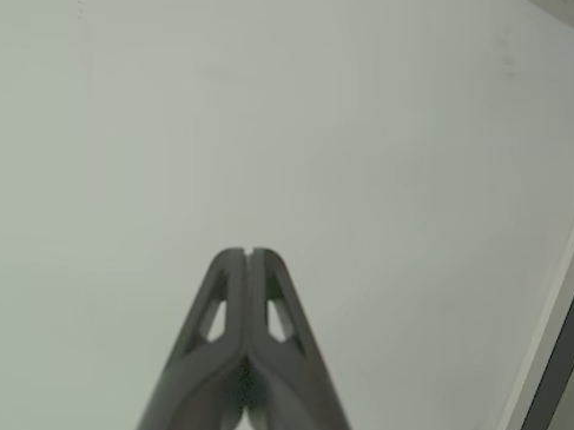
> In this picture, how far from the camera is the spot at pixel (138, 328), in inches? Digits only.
26
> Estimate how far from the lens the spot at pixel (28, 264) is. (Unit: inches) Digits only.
24
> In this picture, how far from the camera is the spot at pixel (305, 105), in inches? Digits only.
22
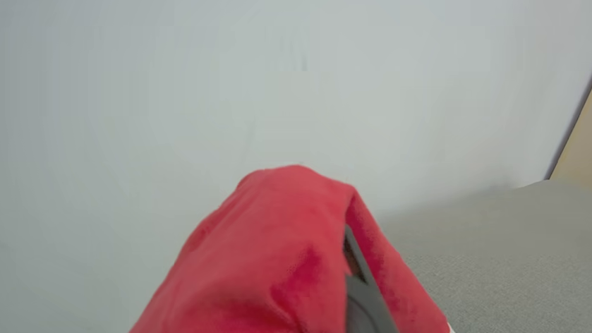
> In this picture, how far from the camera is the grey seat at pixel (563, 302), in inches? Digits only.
18
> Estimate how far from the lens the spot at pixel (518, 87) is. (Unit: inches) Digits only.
38
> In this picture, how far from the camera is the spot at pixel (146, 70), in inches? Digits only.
17
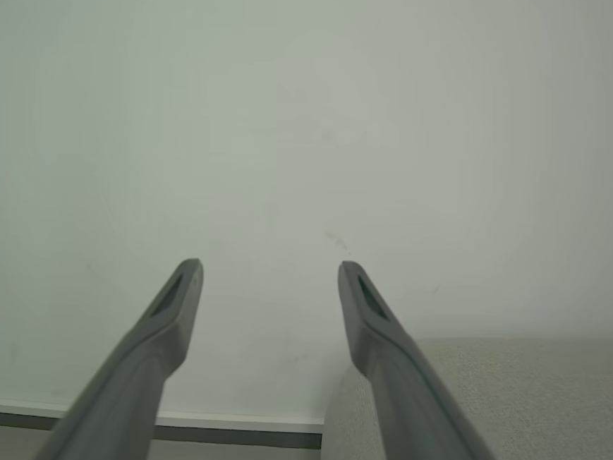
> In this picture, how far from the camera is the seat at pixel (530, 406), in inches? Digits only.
13
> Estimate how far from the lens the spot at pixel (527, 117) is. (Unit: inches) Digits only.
20
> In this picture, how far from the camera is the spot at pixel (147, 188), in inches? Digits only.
21
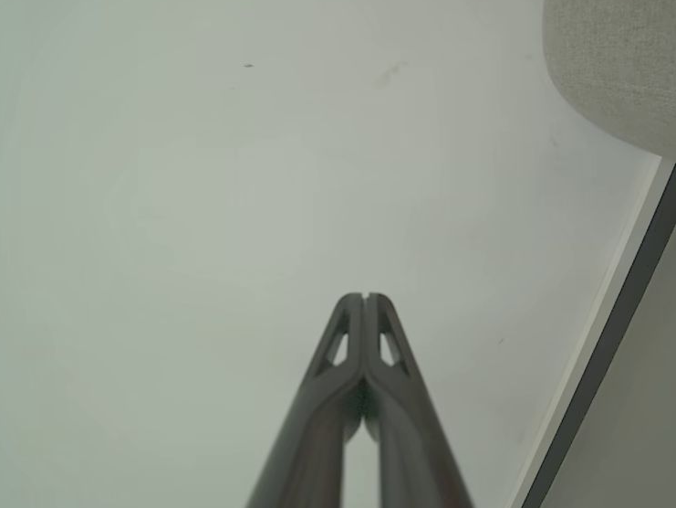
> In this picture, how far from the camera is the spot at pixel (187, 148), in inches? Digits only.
22
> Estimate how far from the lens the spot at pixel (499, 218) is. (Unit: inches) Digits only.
23
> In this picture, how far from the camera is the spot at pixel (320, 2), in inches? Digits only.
19
